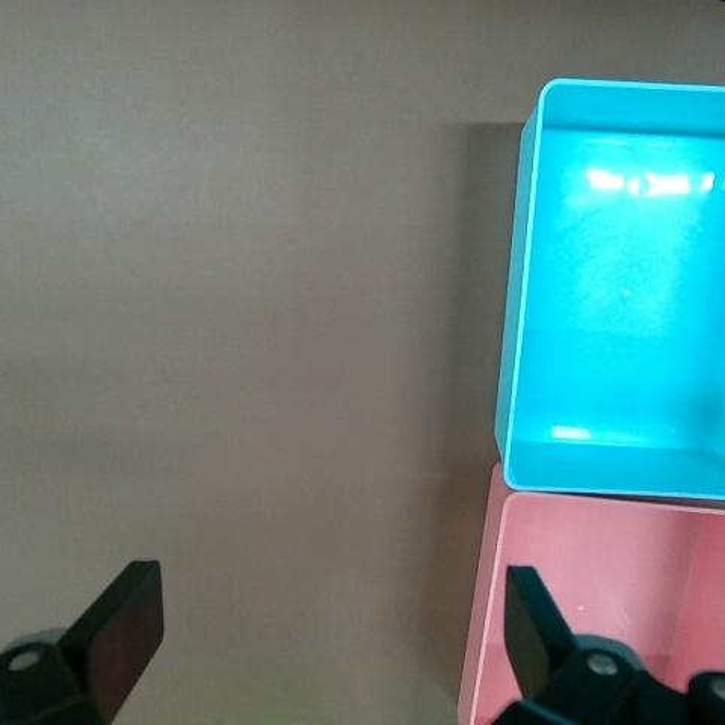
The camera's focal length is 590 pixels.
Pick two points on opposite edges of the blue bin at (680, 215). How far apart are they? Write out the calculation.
Actual span: about 32.1 cm
Opposite edges: (657, 495), (693, 87)
Apparent span = sqrt((693 - 657)^2 + (495 - 87)^2) = 410 px
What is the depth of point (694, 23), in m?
0.51
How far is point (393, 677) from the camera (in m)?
0.64
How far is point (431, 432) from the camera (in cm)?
58.1
